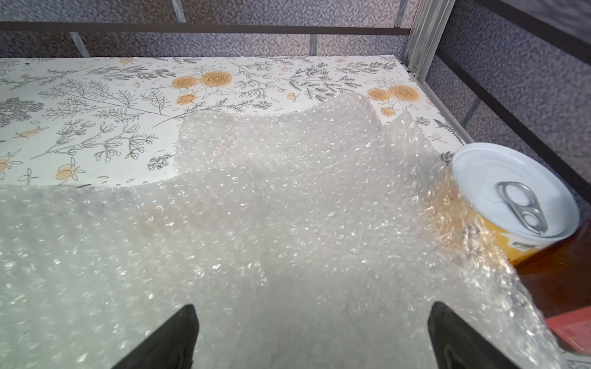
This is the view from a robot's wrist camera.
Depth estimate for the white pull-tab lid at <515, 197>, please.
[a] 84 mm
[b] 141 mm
[b]
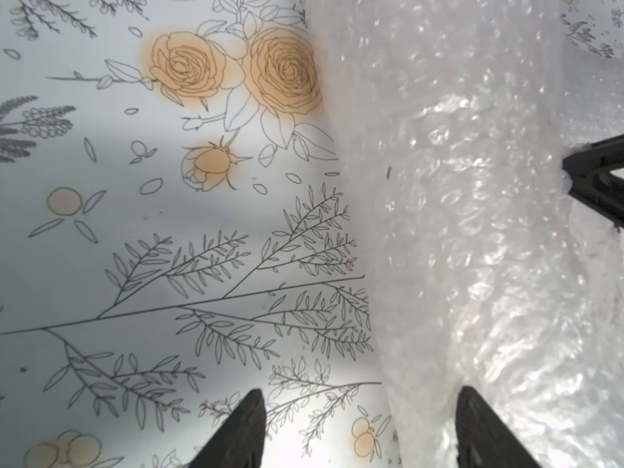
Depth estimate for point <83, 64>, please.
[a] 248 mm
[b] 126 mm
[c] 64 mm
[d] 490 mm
[b]
